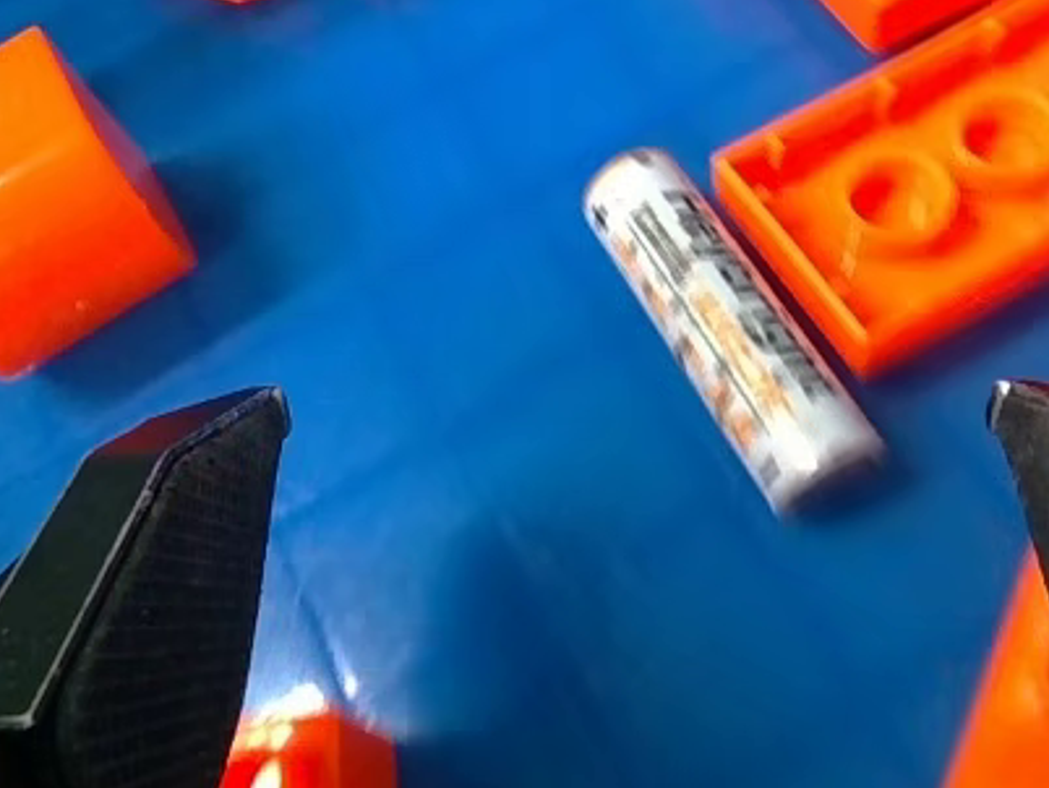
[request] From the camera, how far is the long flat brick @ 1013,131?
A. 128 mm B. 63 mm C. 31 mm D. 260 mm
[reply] A
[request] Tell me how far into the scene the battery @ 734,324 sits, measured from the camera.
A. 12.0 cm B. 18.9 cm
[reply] A
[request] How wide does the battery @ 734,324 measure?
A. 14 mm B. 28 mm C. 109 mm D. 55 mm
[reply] A
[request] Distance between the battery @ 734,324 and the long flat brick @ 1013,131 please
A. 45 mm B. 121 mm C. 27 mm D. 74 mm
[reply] A
